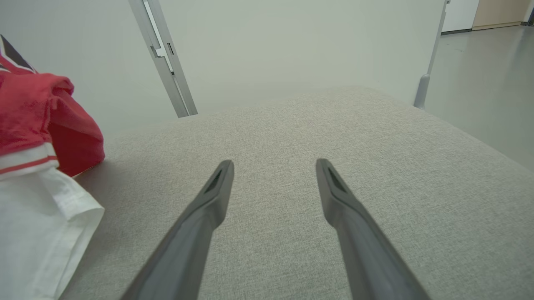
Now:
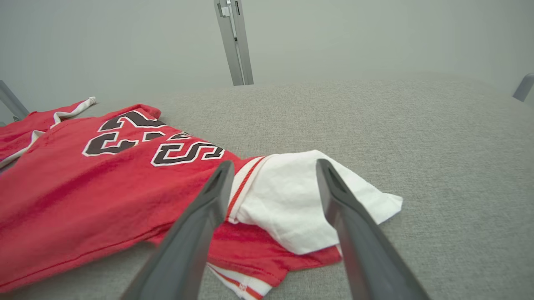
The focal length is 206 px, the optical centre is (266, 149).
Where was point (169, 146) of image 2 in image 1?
moved
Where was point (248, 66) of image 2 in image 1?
[190, 98]
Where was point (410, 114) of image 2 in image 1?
[311, 124]
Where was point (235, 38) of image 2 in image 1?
[172, 72]
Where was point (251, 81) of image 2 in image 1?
[195, 111]
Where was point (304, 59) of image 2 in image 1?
[240, 86]
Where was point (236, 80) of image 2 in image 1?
[179, 112]
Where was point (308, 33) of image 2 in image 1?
[238, 64]
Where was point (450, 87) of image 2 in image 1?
[345, 98]
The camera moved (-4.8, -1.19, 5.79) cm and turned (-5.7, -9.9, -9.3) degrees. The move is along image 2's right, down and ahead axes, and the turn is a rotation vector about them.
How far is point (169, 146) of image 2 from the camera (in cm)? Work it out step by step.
Match in image 1: it moved, so can't triangulate
Estimated depth: about 21.8 cm
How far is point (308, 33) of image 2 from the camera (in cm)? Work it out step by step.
Match in image 1: (238, 64)
Lens distortion: small
With the camera's turn undone = (238, 64) rotated by (5.7, 9.9, 9.3) degrees = (290, 39)
Parallax in x = 290 - 308 = -18 px
Pixels from centre = 290 - 266 = 24 px
Depth = (focal length * move right - pixels from centre * move ahead) / parallax = (206 * (-4.8) - 24 * 5.79) / (-18) = (-988.8 - 138.96) / (-18) = -1127.76 / (-18) = 62.7 cm
